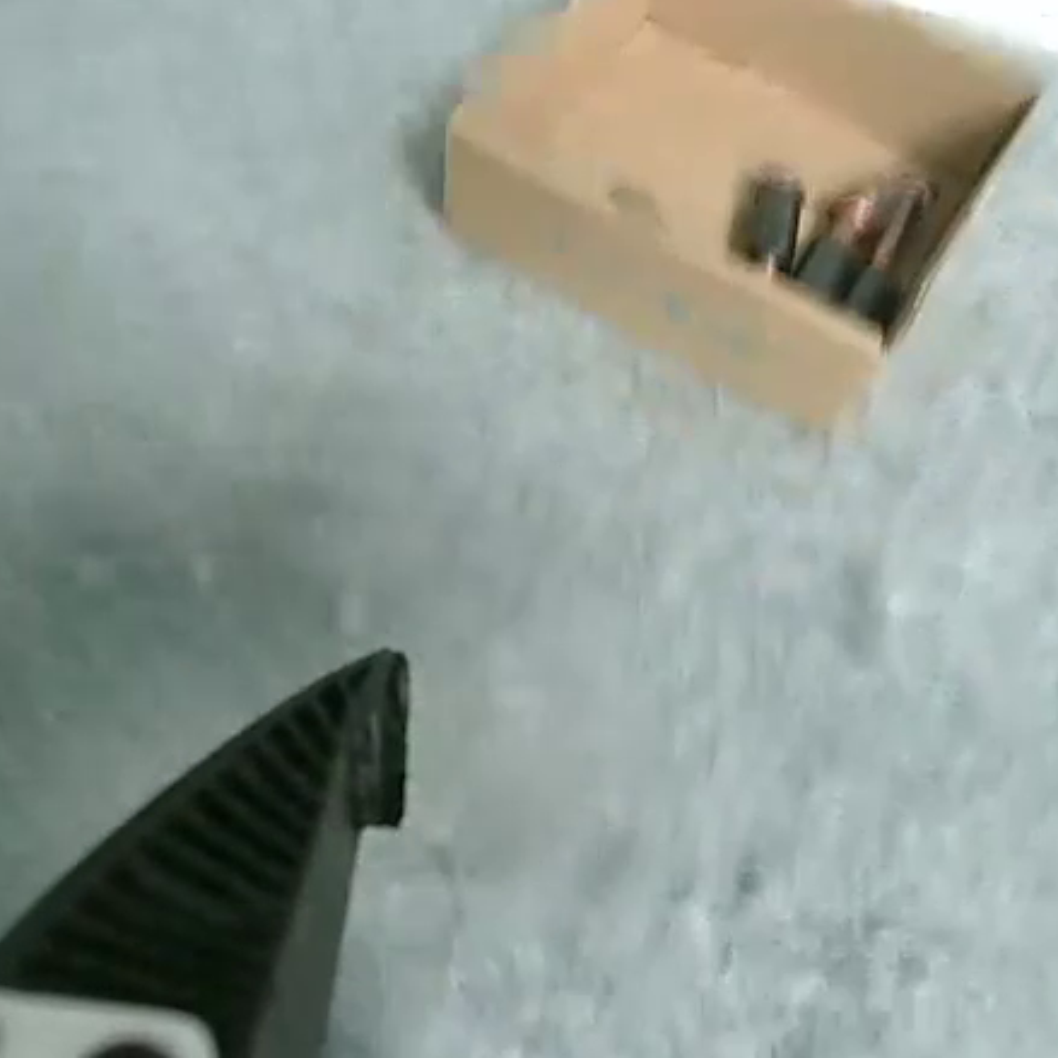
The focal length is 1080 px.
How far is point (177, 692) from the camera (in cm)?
29.1
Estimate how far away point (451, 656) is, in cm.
30.1
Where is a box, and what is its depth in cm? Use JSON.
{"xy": [647, 268], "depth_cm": 33.2}
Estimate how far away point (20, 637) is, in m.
0.30
